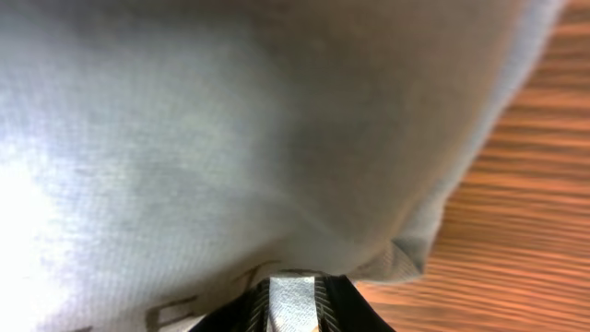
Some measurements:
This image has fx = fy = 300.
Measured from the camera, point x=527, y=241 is 8.1 cm away.
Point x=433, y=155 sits 8.3 cm from the camera.
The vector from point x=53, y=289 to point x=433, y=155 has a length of 13.1 cm.
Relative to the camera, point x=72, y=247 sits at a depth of 9.8 cm.
